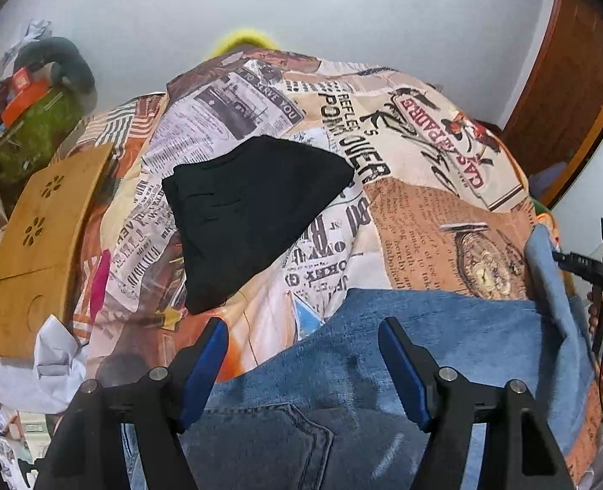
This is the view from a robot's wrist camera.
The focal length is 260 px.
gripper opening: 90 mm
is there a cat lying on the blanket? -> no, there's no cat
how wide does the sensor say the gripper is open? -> 90 mm
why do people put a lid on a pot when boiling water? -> the lid traps heat, so the water boils faster.
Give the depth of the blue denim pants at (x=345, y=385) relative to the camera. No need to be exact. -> 6 inches.
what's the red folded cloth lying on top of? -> the folded cloth is actually black, and it's lying on a newspaper-print blanket.
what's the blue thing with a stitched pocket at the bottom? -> a piece of denim clothing, likely jeans
